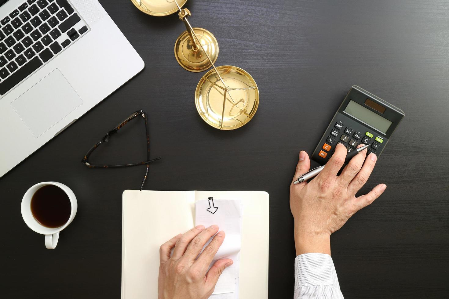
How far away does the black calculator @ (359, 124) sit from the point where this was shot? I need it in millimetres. About 553 mm.
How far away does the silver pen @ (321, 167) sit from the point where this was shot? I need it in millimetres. About 561 mm.
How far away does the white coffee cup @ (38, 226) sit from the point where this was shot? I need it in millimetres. About 545 mm.
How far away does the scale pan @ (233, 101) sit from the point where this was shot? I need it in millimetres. About 538 mm.
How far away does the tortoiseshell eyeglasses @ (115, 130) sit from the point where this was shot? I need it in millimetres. About 563 mm.
